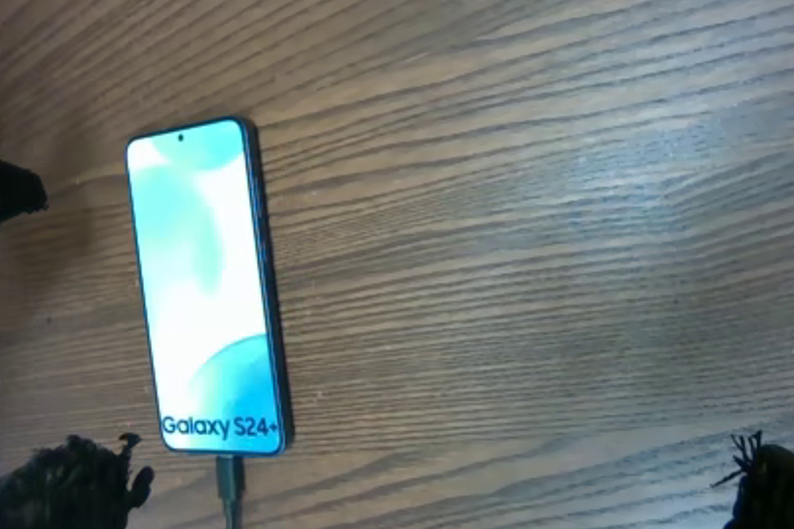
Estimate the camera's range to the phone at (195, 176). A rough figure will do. About 12 in.
